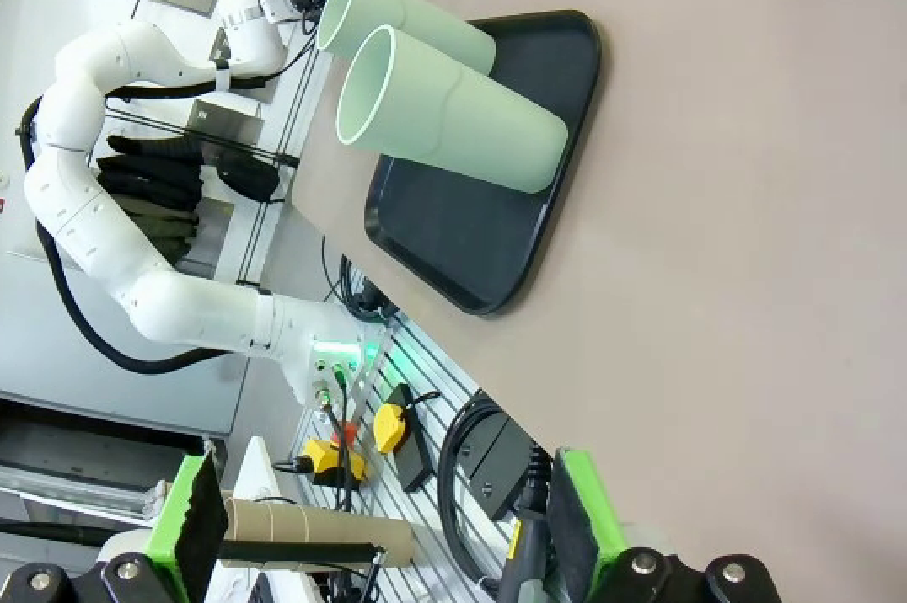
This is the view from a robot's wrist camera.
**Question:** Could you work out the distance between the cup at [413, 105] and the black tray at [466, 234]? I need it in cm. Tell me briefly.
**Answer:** Roughly 19.4 centimetres.

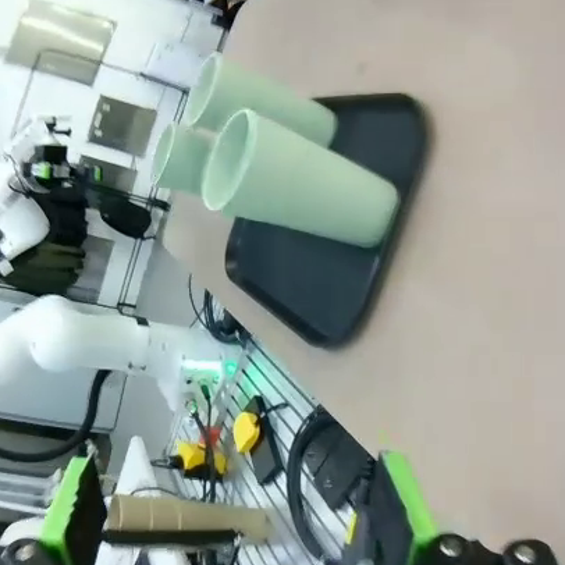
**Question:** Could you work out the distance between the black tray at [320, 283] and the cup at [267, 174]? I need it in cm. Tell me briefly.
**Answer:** Roughly 18.6 centimetres.

